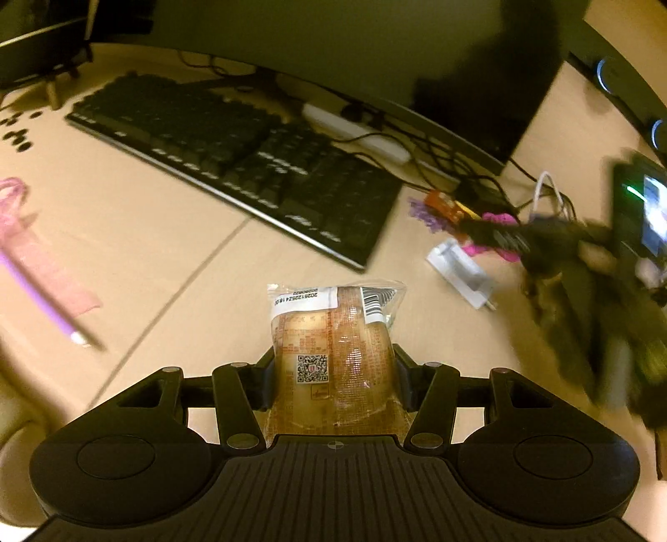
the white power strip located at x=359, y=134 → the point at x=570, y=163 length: 36.9 cm
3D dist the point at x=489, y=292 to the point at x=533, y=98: 23.7 cm
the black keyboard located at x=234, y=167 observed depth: 26.9 cm
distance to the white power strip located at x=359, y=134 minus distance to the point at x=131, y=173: 18.2 cm
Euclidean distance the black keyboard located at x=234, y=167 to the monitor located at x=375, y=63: 20.0 cm
